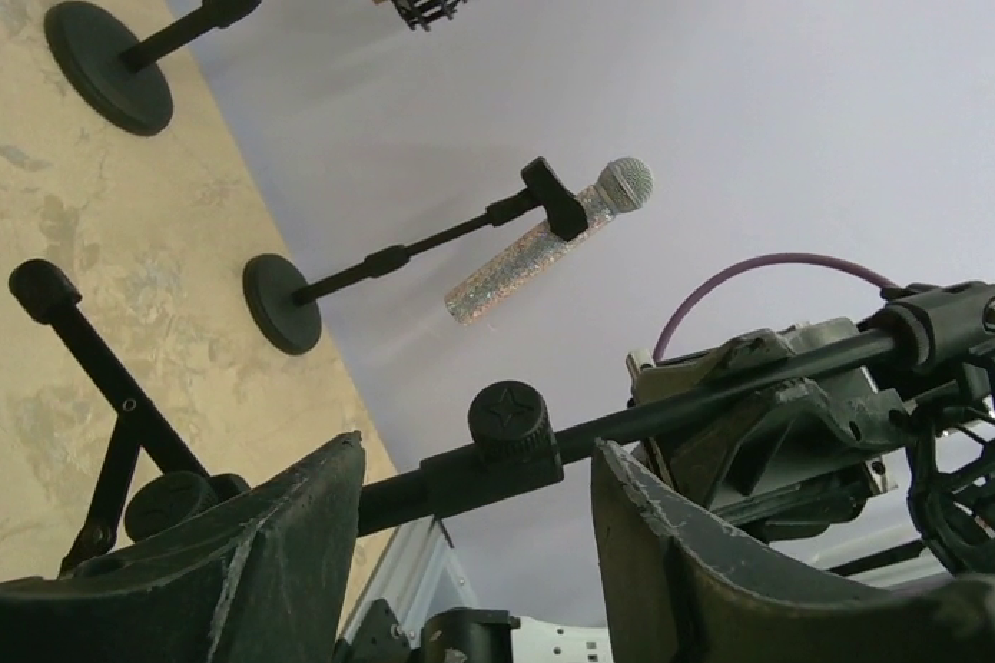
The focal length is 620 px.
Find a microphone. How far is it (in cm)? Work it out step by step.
Location: (616, 194)
Opposite edges: (457, 319), (646, 168)
Size in pixels = sqrt((646 - 457)**2 + (319 - 168)**2) = 242 px
Physical size ~ 23.0 cm
Depth = focal length * physical size / size in pixels = 620 * 23.0 / 242 = 58.9 cm
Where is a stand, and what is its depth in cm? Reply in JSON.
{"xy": [106, 60], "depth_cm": 49.9}
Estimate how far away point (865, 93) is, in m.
0.626
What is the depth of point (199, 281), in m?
0.538
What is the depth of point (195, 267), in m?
0.540
